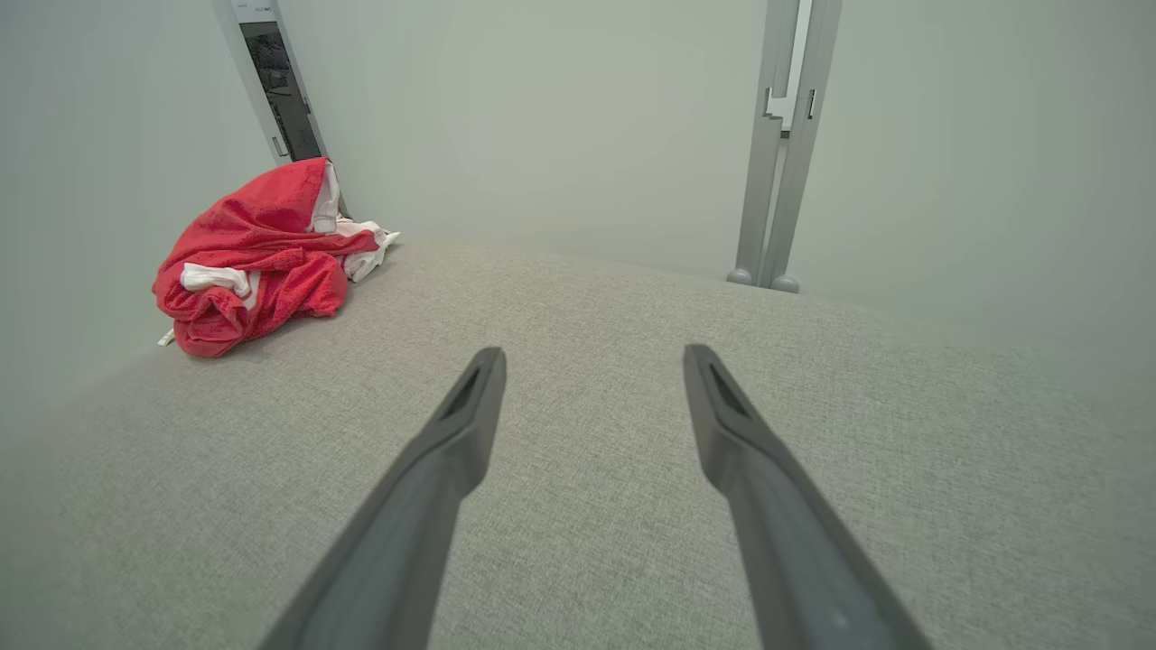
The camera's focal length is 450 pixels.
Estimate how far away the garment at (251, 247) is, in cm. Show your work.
Physical size ≈ 11.6 cm
Edge pixels: (221, 199), (296, 317)
Size in pixels = √((296 - 221)² + (317 - 199)²) = 140 px
Depth = focal length · physical size / size in pixels = 450 · 11.6 / 140 = 37.3 cm
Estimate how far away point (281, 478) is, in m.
0.264
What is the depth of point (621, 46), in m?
0.630
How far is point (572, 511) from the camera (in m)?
0.226
